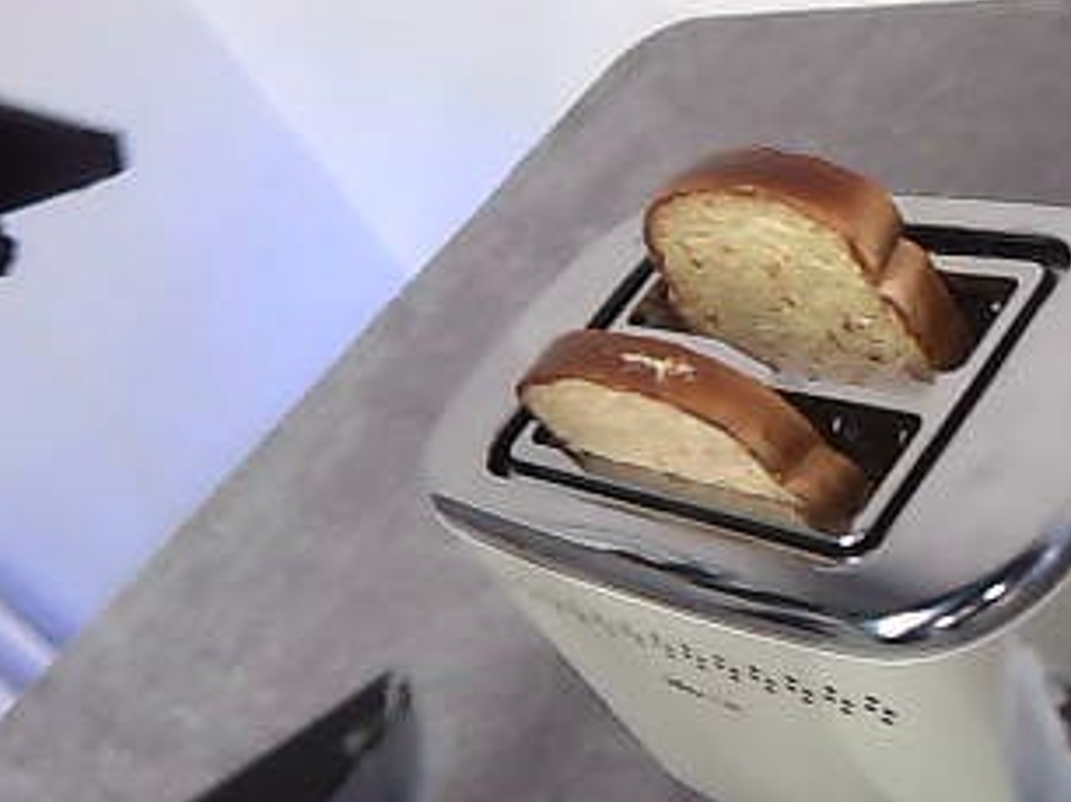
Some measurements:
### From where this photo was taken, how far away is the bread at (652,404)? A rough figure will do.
41 cm.

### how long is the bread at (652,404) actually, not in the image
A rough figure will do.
10 cm.

